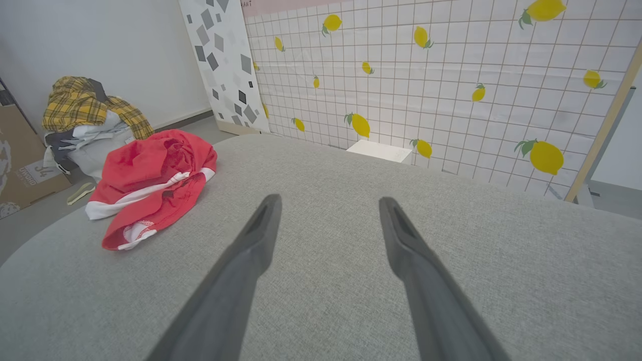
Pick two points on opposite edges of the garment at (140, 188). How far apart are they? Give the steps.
True size ≈ 20.3 cm
Edges: (90, 218), (212, 146)
Size in pixels = √((212 - 90)² + (218 - 146)²) = 142 px
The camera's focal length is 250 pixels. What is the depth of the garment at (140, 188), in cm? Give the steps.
Depth = focal length · true size / size in pixels = 250 · 20.3 / 142 = 35.7 cm
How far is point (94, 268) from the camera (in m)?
0.273
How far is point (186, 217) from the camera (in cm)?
32.2
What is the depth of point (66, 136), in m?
1.143
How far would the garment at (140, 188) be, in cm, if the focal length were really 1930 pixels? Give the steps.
Depth = focal length · true size / size in pixels = 1930 · 20.3 / 142 = 275.9 cm
